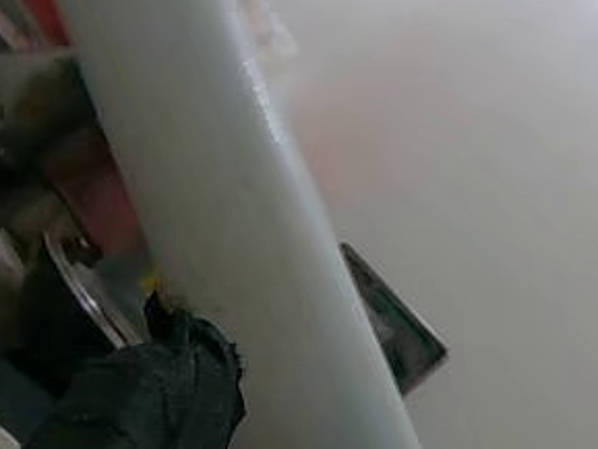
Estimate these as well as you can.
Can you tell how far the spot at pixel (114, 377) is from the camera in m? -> Approx. 0.089 metres
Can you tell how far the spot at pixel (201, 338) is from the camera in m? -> Approx. 0.106 metres
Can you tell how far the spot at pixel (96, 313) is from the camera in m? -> Approx. 0.888 metres
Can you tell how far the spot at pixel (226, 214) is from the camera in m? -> Approx. 0.120 metres
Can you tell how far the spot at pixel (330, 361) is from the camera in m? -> Approx. 0.117 metres
